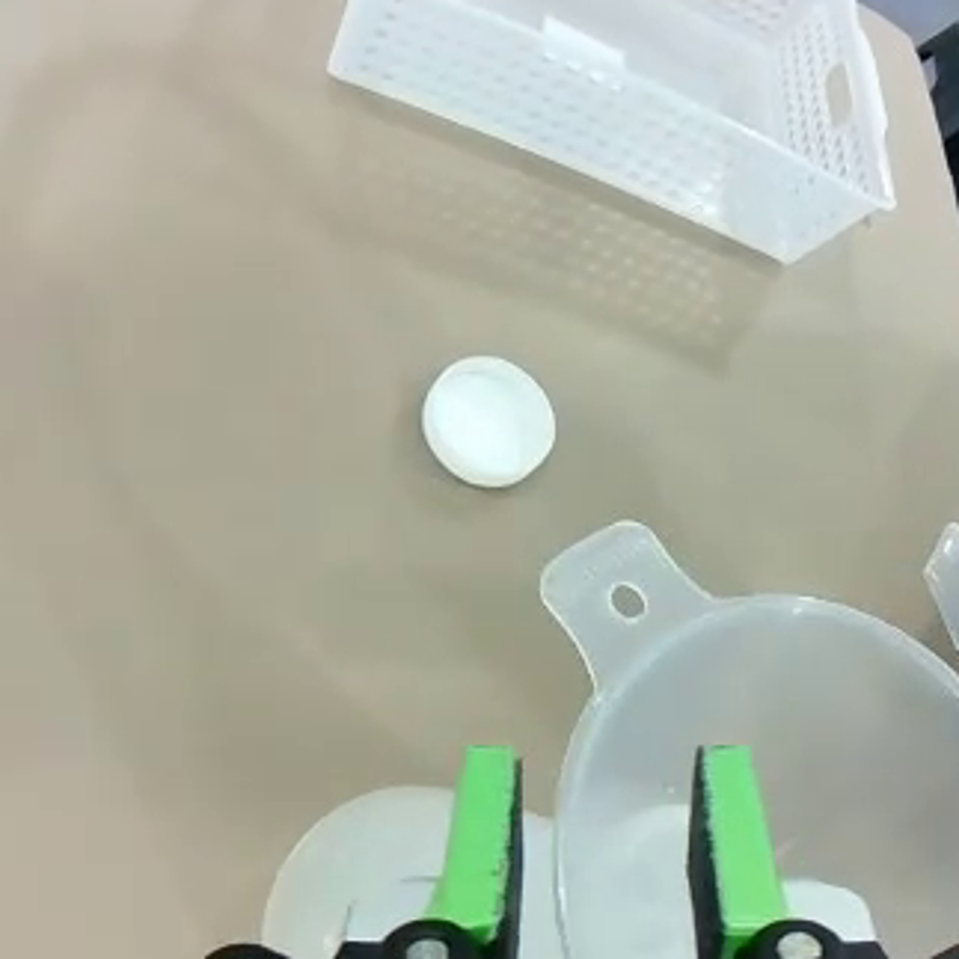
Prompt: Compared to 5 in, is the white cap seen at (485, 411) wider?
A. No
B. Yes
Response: A. No

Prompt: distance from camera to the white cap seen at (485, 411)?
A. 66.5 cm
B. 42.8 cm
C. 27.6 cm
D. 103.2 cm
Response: B. 42.8 cm

